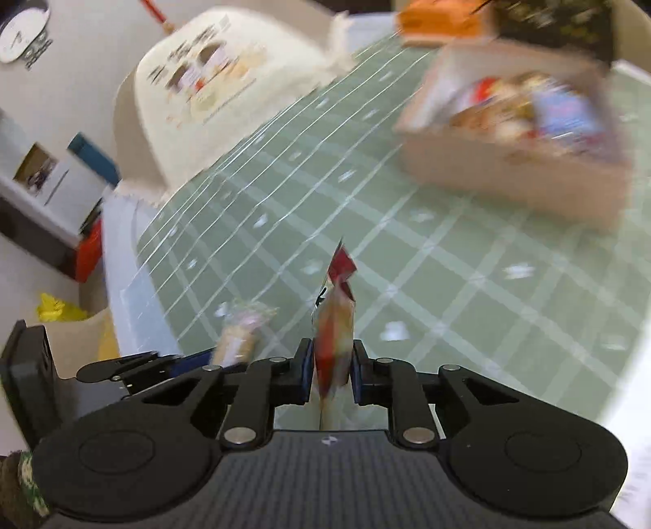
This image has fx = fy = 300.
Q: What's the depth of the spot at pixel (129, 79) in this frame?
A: From where the picture was taken, the spot at pixel (129, 79) is about 440mm away.
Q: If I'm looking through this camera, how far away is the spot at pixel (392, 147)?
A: From the lens, the spot at pixel (392, 147) is about 314mm away.
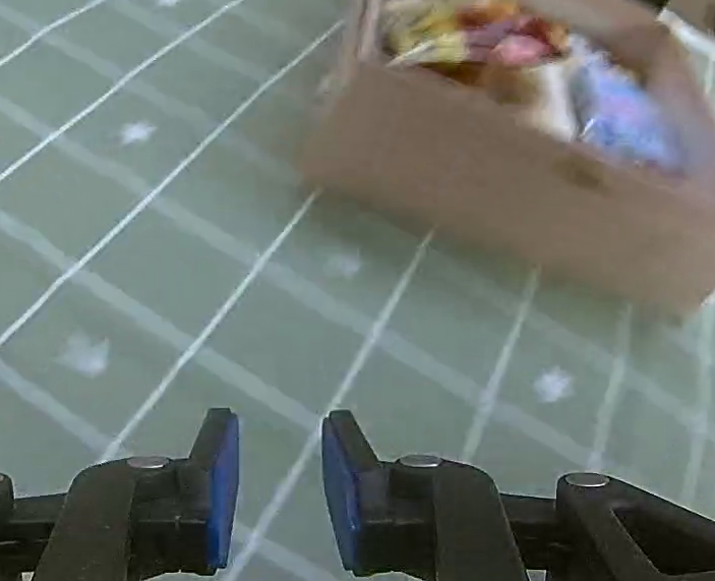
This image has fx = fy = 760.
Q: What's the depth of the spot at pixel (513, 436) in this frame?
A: From where the picture was taken, the spot at pixel (513, 436) is about 278mm away.
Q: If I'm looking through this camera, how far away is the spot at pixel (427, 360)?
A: From the lens, the spot at pixel (427, 360) is about 286mm away.
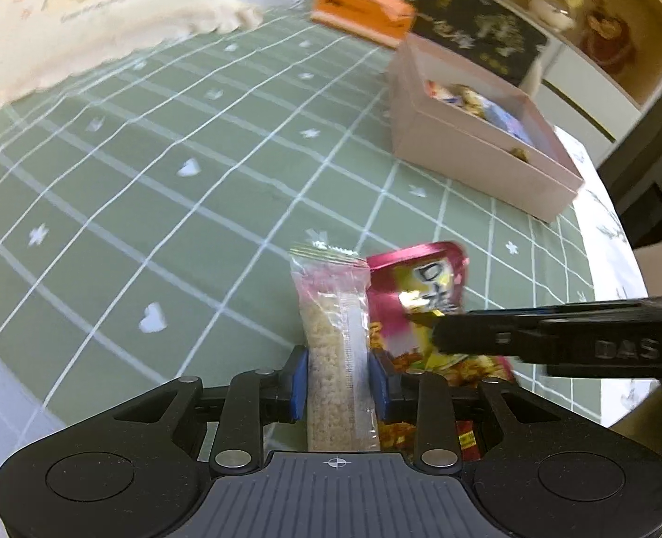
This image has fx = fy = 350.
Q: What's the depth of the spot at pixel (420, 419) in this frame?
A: From where the picture was taken, the spot at pixel (420, 419) is about 76mm away.
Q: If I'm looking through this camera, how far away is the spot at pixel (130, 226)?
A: From the lens, the spot at pixel (130, 226) is about 180mm away.
